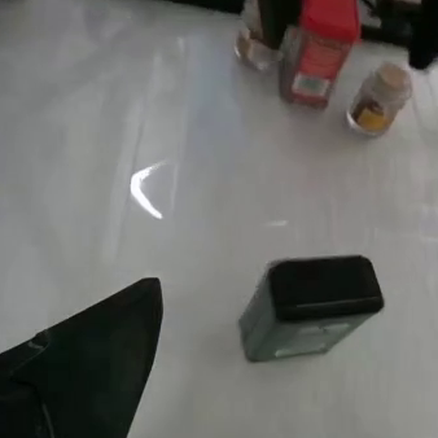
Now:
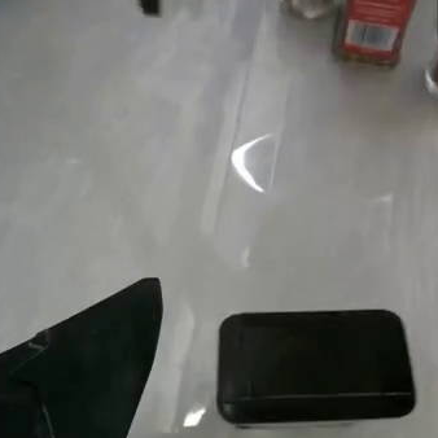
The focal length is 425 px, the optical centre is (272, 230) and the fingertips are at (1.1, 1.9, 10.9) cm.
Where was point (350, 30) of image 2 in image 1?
[297, 81]
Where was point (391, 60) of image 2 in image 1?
[323, 104]
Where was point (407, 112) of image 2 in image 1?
[331, 143]
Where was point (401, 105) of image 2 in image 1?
[327, 138]
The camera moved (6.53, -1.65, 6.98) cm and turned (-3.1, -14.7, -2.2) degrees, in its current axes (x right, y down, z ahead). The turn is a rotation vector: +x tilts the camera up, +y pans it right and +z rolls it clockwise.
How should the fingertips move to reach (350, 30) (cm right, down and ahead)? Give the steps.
In image 1: (297, 81)
Lens distortion: small
Without the rotation = (297, 81) rotated by (3.1, 14.7, 2.2) degrees = (419, 49)
Disparity in x = 419 − 350 = 69 px
Pixels from centre = 419 − 272 = 147 px
Depth = (focal length × move right − pixels from centre × move ahead) ÷ disparity = (425 × 6.53 − 147 × 6.98) ÷ 69 = (2775.25 − 1026.06) ÷ 69 = 1749.19 ÷ 69 = 25.4 cm
Right of the camera = (x − centre x) × depth ÷ focal length = (350 − 272) × 25.4 ÷ 425 = 4.7 cm
Down from the camera = (y − centre y) × depth ÷ focal length = (30 − 230) × 25.4 ÷ 425 = -12.0 cm
Offset = (right, down, depth) − fingertips = (4.7, -12.0, 25.4) − (1.1, 1.9, 10.9) = (3.6, -13.9, 14.5) cm
Between the fingers? no
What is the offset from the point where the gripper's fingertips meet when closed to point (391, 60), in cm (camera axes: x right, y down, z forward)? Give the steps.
In image 1: (323, 104)
Lens distortion: small
Without the rotation = (323, 104) rotated by (3.1, 14.7, 2.2) degrees = (448, 73)
Disparity in x = 448 − 391 = 57 px
Pixels from centre = 448 − 272 = 176 px
Depth = (focal length × move right − pixels from centre × move ahead) ÷ disparity = (425 × 6.53 − 176 × 6.98) ÷ 57 = (2775.25 − 1228.48) ÷ 57 = 1546.77 ÷ 57 = 27.1 cm
Right of the camera = (x − centre x) × depth ÷ focal length = (391 − 272) × 27.1 ÷ 425 = 7.6 cm
Down from the camera = (y − centre y) × depth ÷ focal length = (60 − 230) × 27.1 ÷ 425 = -10.8 cm
Offset = (right, down, depth) − fingertips = (7.6, -10.8, 27.1) − (1.1, 1.9, 10.9) = (6.5, -12.7, 16.2) cm
Between the fingers? no
